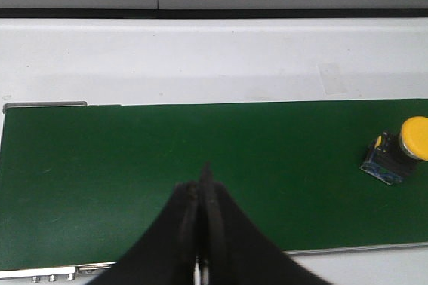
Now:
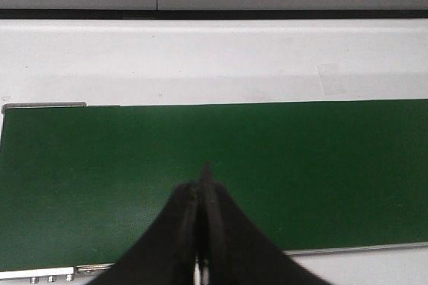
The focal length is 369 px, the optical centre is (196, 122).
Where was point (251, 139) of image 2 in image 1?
[252, 139]
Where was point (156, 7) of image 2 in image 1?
[157, 6]
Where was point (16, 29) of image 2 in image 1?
[17, 28]
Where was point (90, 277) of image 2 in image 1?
[91, 276]
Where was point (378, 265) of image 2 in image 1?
[379, 264]
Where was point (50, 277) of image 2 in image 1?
[52, 276]
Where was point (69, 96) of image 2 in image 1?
[69, 96]
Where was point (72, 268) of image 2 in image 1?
[73, 268]
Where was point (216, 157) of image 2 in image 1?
[217, 157]
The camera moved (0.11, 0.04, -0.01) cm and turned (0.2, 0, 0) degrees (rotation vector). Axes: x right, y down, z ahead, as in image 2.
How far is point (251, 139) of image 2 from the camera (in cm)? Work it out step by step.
Same point in image 1: (252, 139)
Lens distortion: small
Corrected for the turn = (252, 139) rotated by (-0.2, 0, 0) degrees = (252, 140)
Shift in x = 252 - 251 = 1 px, too small to triangulate
Depth by eye ≈ 37.2 cm
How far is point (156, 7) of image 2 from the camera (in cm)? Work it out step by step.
Same point in image 1: (157, 6)
Lens distortion: small
Corrected for the turn = (157, 6) rotated by (-0.2, 0, 0) degrees = (157, 7)
Shift in x = 157 - 156 = 1 px, too small to triangulate
Depth by eye ≈ 50.0 cm
